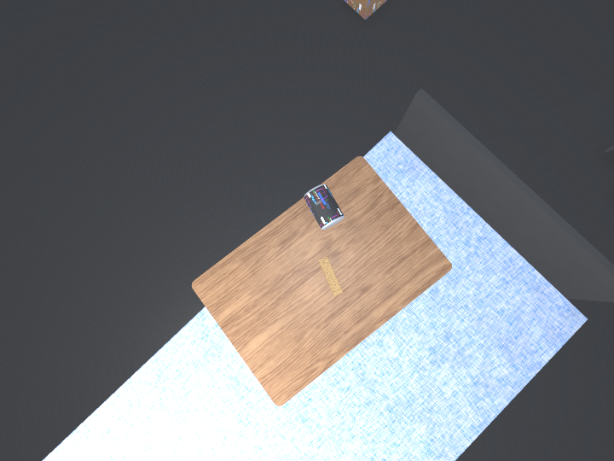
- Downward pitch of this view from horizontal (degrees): 82
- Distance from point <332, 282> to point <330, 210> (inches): 8
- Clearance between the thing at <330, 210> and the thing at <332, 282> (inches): 3
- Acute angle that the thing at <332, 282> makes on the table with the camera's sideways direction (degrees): 66
